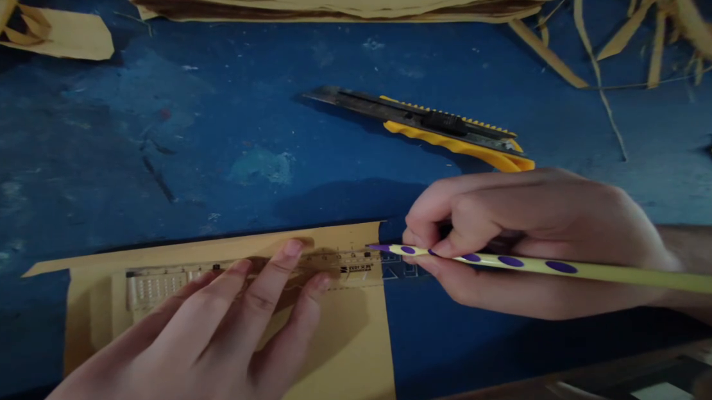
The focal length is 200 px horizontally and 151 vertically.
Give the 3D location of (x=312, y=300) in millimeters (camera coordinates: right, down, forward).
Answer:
(-27, 79, 122)

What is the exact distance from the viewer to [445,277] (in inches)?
4.46

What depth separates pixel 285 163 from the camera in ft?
0.432

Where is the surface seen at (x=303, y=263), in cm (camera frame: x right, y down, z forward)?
(-3.6, 5.7, 13.5)

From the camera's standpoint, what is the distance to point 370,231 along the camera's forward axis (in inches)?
5.86

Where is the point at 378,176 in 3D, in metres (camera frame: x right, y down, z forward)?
(0.015, -0.022, 0.151)

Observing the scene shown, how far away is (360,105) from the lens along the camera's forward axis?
0.137m

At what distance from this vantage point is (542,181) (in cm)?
10.8

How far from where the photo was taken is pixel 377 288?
0.491 feet

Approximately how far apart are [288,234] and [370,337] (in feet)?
0.354

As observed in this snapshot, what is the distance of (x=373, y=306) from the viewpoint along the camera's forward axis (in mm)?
149

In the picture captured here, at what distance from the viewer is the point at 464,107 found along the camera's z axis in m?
0.170

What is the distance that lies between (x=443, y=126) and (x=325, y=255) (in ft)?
0.452

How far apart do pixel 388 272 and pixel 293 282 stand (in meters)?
0.067

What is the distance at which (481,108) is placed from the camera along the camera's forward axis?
174 millimetres

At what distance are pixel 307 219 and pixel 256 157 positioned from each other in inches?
2.58
